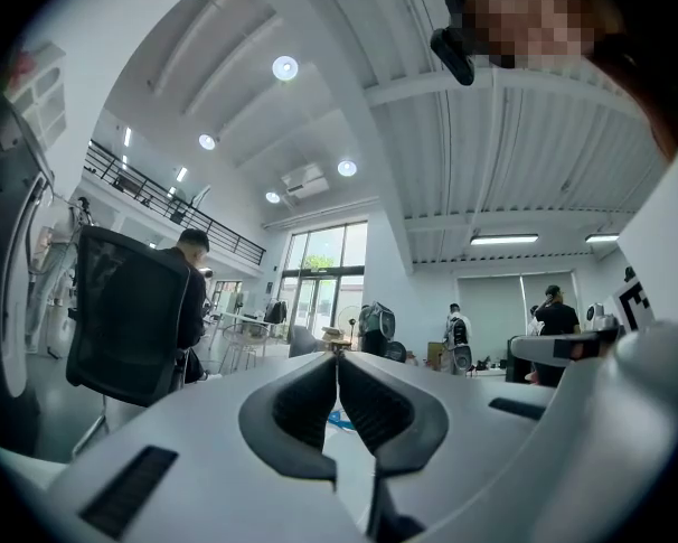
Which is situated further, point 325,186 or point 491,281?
point 325,186

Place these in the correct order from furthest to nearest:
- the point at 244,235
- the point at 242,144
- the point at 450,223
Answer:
the point at 244,235, the point at 242,144, the point at 450,223

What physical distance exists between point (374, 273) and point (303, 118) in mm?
4973

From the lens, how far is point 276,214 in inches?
285.08

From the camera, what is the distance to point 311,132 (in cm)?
418.2

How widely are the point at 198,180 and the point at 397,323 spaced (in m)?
7.726

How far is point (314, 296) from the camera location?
5.829 metres

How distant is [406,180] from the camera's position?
2005mm

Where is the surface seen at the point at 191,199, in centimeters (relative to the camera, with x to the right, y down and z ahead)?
(-502.4, -245.2, 444.3)

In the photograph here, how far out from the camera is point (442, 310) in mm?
3777

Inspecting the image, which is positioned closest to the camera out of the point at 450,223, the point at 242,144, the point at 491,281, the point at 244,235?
the point at 450,223

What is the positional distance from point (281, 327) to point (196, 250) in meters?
5.409

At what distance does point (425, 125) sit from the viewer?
128.1 cm

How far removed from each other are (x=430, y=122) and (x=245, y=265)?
6.964 m

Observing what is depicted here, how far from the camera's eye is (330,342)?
410.5 cm

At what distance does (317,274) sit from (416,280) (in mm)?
3328

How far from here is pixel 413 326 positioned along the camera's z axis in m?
3.917

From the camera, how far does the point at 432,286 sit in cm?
405.3

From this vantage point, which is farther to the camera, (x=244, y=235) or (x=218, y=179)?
(x=244, y=235)

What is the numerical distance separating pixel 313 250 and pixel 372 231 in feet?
7.951

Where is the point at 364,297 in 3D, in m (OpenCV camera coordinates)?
(0.707, 0.725, 4.702)

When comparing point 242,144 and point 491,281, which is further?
point 242,144

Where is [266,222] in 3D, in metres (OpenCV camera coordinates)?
(-3.306, -2.263, 7.258)
